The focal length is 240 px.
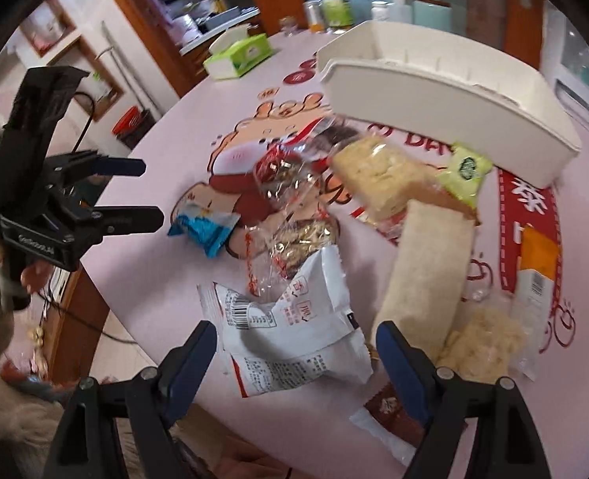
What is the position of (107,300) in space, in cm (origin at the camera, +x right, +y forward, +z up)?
(-25.5, 24.8, -7.7)

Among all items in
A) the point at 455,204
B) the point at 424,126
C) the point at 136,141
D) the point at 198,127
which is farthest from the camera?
the point at 136,141

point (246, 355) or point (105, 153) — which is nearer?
point (246, 355)

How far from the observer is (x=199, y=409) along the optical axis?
160mm

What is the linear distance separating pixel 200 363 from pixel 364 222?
16.6 centimetres

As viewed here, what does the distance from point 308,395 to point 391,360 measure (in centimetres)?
9.3

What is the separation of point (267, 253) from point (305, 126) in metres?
0.17

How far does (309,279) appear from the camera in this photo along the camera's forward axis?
0.13 m

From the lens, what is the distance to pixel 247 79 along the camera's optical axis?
1.355 feet

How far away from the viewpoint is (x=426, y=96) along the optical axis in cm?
17.9

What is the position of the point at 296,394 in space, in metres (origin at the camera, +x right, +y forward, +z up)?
(0.002, 0.152, -0.114)

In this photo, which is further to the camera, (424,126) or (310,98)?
(310,98)

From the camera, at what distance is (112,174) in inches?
7.28

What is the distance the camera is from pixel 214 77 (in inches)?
17.81

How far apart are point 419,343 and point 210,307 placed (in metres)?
0.14

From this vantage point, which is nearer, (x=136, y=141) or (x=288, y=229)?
(x=288, y=229)

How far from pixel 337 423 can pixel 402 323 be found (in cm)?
8.7

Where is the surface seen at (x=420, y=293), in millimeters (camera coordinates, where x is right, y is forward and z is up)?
(82, 138, -34)

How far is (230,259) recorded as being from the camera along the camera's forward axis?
221 millimetres

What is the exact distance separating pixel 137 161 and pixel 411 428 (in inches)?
12.72

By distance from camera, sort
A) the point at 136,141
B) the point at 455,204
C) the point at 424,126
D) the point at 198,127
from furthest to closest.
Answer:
the point at 136,141 → the point at 198,127 → the point at 424,126 → the point at 455,204

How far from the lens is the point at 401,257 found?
0.491ft

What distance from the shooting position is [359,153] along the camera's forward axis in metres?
0.20
